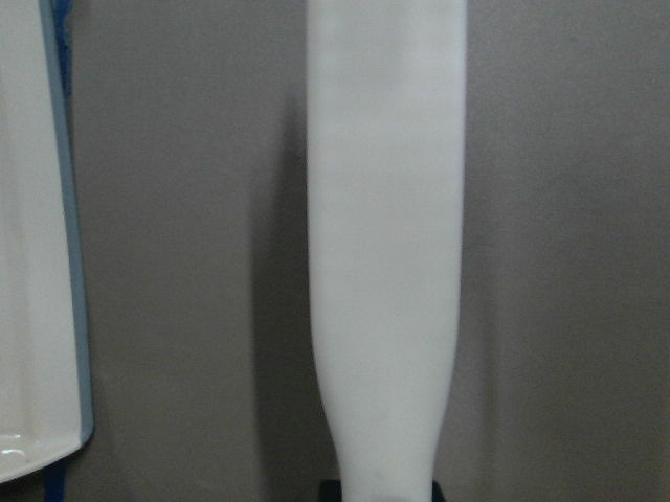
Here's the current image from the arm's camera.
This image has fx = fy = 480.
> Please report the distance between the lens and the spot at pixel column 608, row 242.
22 centimeters
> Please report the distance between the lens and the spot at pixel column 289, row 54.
22 centimeters
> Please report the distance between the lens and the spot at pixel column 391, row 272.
12 centimeters
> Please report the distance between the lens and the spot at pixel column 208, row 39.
22 centimeters
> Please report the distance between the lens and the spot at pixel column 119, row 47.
22 centimeters
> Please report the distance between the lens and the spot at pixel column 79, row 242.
22 centimeters
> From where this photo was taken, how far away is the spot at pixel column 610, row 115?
22 centimeters
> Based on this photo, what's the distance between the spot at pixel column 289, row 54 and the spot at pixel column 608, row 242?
17 centimeters
